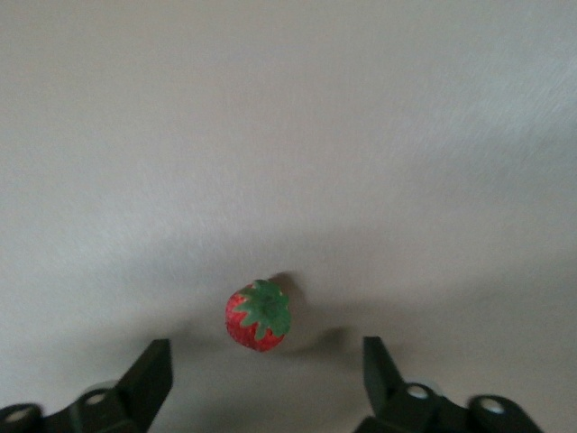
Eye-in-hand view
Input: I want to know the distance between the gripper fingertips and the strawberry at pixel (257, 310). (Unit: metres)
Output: 0.020 metres
